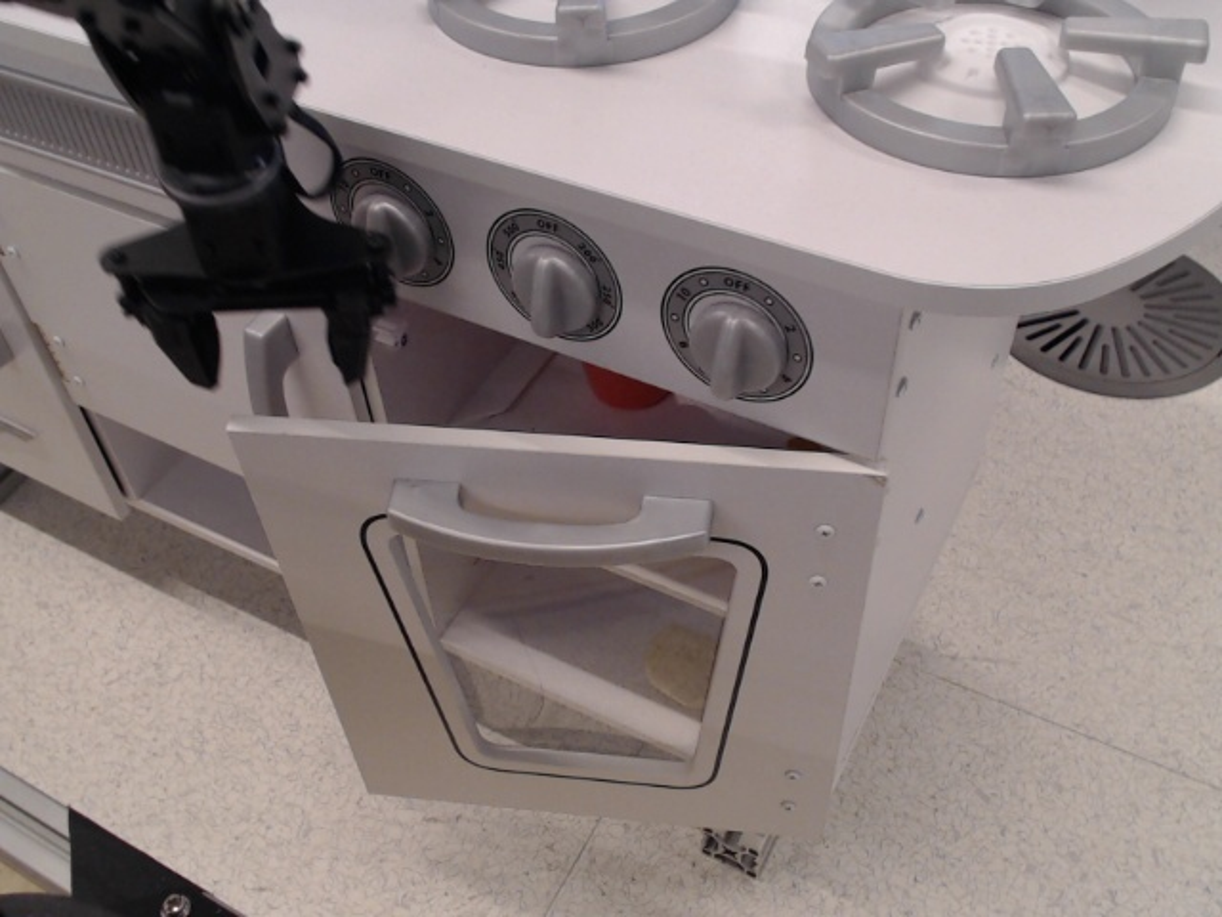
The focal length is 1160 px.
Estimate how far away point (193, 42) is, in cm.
30.7
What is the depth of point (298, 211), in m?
0.432
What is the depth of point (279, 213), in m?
0.404
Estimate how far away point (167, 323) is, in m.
0.428
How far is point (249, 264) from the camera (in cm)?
41.0
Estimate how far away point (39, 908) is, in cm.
25.7
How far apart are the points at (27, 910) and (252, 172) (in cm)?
22.6
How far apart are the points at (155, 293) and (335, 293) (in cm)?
6.4
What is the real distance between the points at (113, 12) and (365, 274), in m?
0.152
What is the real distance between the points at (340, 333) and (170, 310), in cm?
6.1
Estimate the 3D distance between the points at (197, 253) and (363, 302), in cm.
6.1
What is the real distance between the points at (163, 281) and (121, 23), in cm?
13.9
